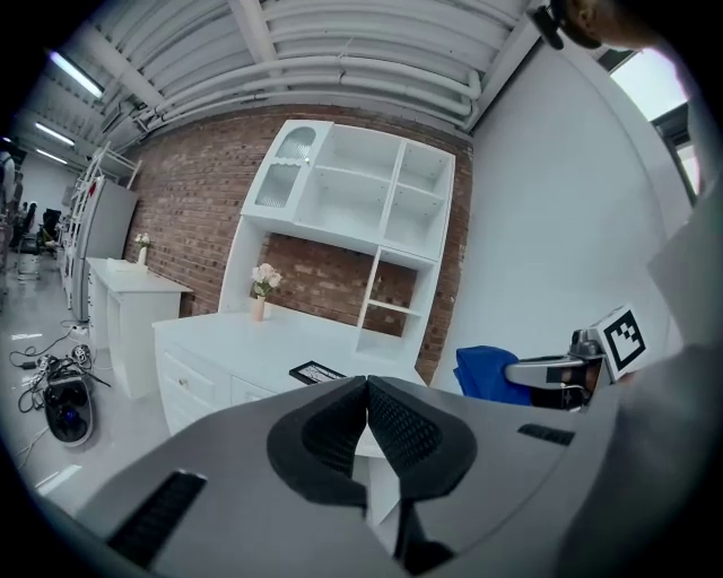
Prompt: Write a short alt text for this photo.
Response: A fisheye view over a gripper's dark fingertips toward a white desk with a shelved hutch and a vase of flowers.

Prompt: How far is the point at (511, 326) to the point at (488, 373)?
Response: About 62.1 cm.

Prompt: Distance from camera to the point at (491, 161) minus distance to the point at (511, 326): what is it?
Response: About 24.4 cm.

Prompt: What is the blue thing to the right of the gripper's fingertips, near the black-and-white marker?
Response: It looks like a piece of bright blue material, perhaps a bag or fabric, but exactly what it is isn't clear.

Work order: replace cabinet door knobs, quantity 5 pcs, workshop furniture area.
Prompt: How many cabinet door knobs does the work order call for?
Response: 5 pcs

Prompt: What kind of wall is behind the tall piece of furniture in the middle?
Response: A brick wall

Prompt: How far is the point at (488, 373) from where the picture was taken?
Response: About 19.7 cm.

